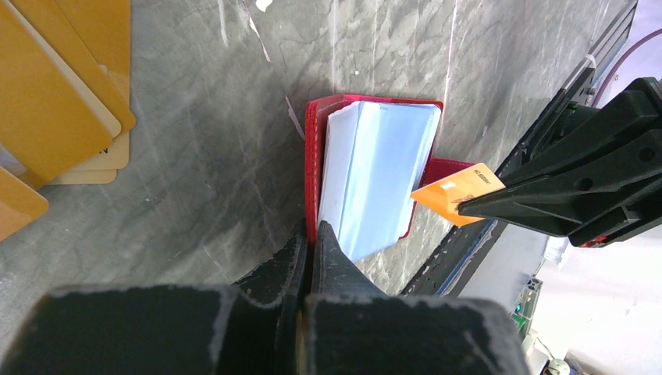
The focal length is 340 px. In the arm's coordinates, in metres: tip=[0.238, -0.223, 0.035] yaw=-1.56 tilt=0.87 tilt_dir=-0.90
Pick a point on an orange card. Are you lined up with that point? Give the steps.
Orange card: pixel (475, 181)
Spot straight below the gripper: (280, 208)
Offset right in the picture ≈ 0.135 m
Offset up in the picture ≈ -0.009 m (as if seen from straight overhead; perspective puts the point's pixel above the landing spot)
Picture right, in the arm's axes = (cos(yaw), sin(yaw)) = (cos(-1.56), sin(-1.56)) = (0.011, -1.000)
Picture up, in the arm's axes = (-sin(yaw), cos(yaw)) = (1.000, 0.011)
Move = offset right × picture right + offset up × picture up = 0.135 × (0.011, -1.000) + (-0.009) × (1.000, 0.011) = (-0.008, -0.135) m
Target = tip + move = (0.238, -0.223) + (-0.008, -0.135) = (0.230, -0.358) m
Distance to move = √((-0.008)² + (-0.135)²) = 0.135 m
Lined up (within 0.02 m)? 0.135 ≥ 0.02, so no
